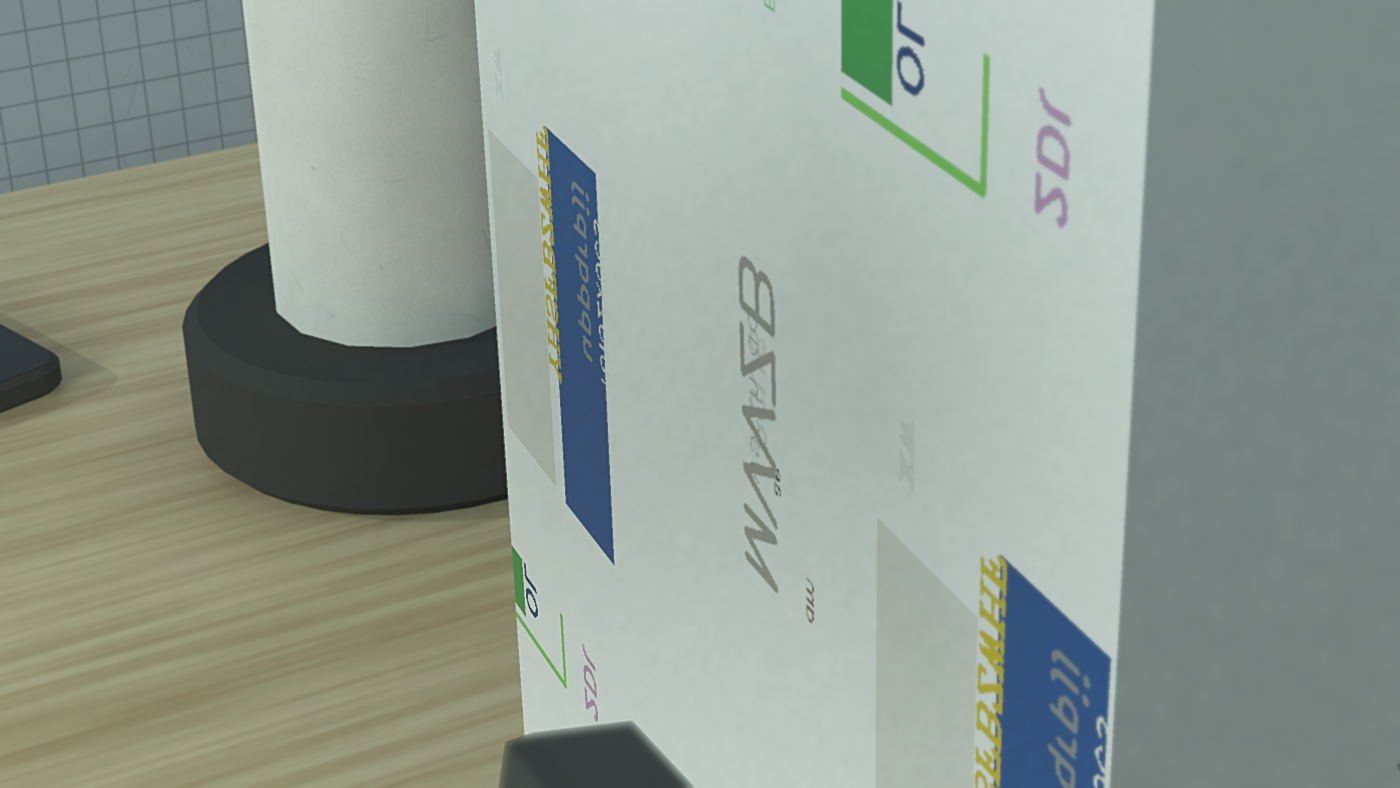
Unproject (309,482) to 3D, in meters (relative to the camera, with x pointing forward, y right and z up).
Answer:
(0.595, -0.092, -0.021)

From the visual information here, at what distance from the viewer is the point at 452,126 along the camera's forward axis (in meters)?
0.58

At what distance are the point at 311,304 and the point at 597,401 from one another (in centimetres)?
25.2

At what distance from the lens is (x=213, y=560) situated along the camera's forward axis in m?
0.58

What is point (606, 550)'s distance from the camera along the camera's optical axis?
37.7 centimetres

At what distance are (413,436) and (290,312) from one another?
0.05 m

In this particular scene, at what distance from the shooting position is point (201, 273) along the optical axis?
0.73 metres

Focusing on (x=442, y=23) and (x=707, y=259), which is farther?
(x=442, y=23)

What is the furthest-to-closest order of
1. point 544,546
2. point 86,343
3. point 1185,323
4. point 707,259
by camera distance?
point 86,343 → point 544,546 → point 707,259 → point 1185,323

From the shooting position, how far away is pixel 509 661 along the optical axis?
54.1 centimetres

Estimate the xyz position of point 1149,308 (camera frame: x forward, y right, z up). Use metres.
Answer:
(0.218, 0.039, 0.007)

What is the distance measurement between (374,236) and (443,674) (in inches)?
4.40

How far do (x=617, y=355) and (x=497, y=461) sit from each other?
9.67 inches

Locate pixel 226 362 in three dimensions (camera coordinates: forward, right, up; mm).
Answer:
(600, -113, 7)

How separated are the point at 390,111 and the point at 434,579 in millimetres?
107

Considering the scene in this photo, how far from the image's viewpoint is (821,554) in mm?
296

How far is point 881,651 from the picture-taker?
0.28 meters

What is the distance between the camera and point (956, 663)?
0.27 metres

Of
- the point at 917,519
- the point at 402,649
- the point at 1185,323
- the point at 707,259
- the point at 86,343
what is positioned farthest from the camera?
the point at 86,343

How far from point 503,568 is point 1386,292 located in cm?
36.8

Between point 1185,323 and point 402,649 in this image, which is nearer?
point 1185,323

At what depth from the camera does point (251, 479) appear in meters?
0.60
